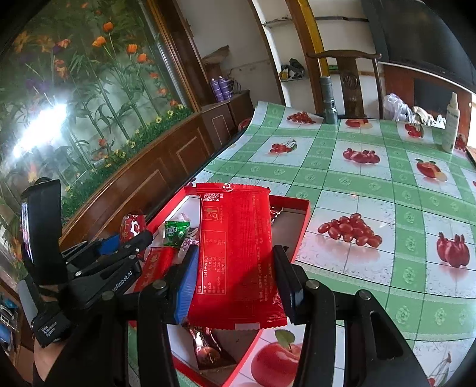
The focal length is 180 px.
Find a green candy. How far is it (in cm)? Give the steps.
Pixel: (175, 232)
Edge pixels: (173, 247), (177, 220)
Size in the image = √((177 - 173)² + (247 - 220)²) = 27 px
Physical size ≈ 4.4 cm
Depth = focal length · physical size / size in the image = 180 · 4.4 / 27 = 29.3 cm
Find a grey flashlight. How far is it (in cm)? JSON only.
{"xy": [329, 98], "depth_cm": 42.6}
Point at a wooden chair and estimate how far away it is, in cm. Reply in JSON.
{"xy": [351, 80], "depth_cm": 70.7}
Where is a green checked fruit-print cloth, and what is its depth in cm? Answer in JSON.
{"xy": [372, 185], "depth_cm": 25.7}
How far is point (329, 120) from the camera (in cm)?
47.0
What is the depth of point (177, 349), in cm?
16.1
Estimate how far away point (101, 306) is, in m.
0.053
